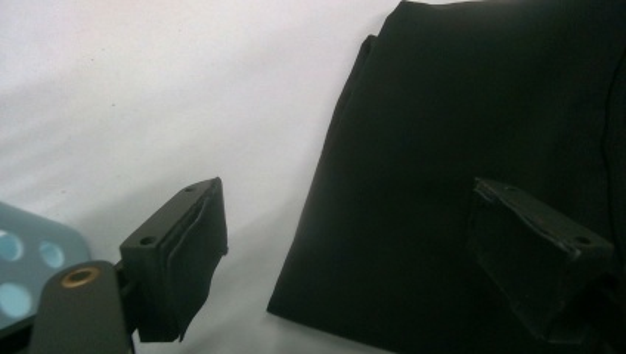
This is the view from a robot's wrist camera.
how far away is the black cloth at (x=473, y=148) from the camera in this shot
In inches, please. Depth: 5.6in.
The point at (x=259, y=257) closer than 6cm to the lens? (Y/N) N
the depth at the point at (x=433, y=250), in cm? Somewhere near 12.5cm.
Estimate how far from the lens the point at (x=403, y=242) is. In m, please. The point at (x=403, y=242) sits about 0.126m away.
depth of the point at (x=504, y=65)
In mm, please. It's about 157mm away.
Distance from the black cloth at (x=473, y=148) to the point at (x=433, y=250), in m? Roughly 0.051m in a straight line.
